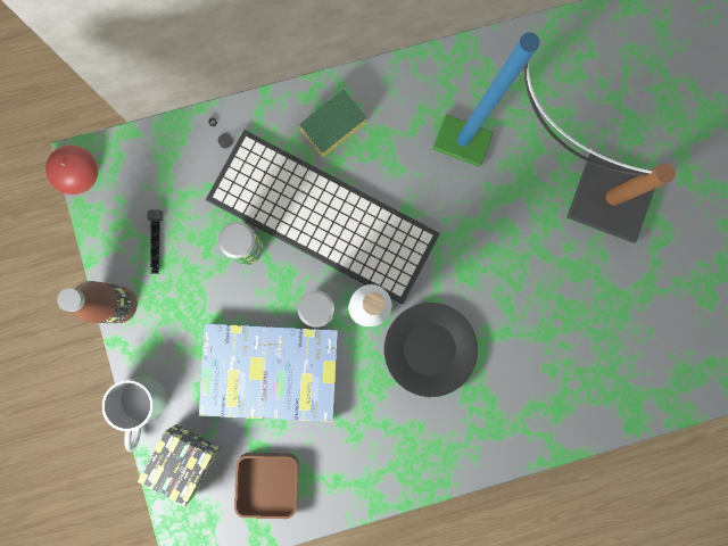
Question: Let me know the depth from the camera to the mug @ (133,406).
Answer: The camera is 4.0 feet from the mug @ (133,406).

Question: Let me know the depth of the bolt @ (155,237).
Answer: The camera is 4.1 feet from the bolt @ (155,237).

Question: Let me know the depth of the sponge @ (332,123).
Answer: The camera is 4.1 feet from the sponge @ (332,123).

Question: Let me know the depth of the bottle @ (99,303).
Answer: The camera is 3.5 feet from the bottle @ (99,303).

